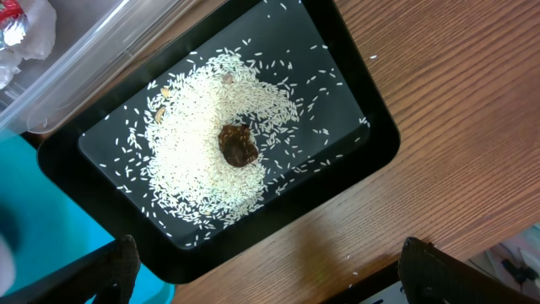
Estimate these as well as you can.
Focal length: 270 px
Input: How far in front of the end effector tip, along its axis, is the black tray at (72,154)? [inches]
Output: 6 inches
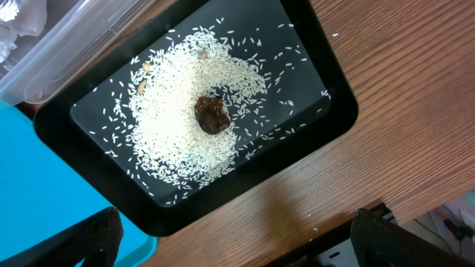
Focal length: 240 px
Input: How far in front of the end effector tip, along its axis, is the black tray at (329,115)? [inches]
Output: 7 inches
